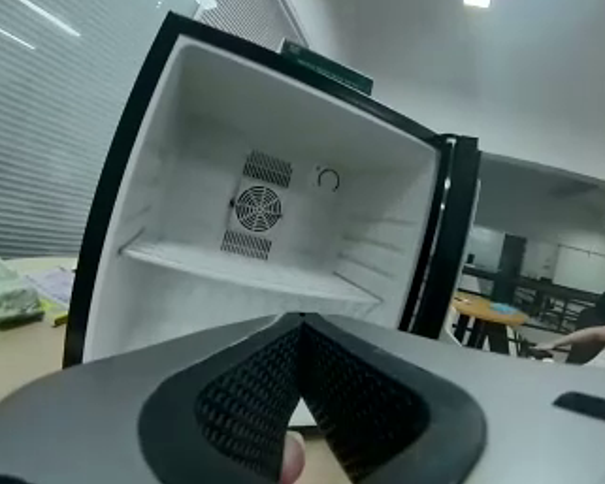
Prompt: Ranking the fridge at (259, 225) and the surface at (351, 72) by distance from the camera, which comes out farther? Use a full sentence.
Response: Of the fridge at (259, 225) and the surface at (351, 72), the more remote from the camera is the fridge at (259, 225).

